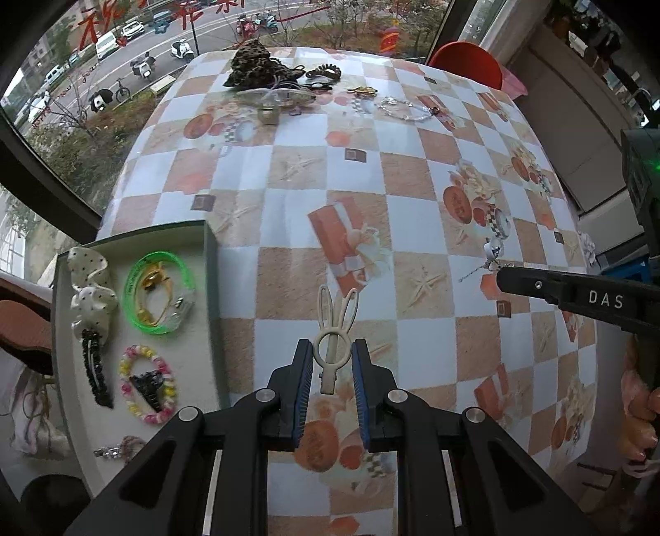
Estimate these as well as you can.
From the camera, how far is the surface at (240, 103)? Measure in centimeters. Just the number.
27.7

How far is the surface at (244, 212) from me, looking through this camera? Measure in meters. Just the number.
0.236

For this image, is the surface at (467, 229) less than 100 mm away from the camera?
no

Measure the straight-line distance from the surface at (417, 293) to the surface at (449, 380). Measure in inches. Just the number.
3.7

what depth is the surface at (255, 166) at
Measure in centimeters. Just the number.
25.1

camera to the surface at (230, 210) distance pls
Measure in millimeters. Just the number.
234

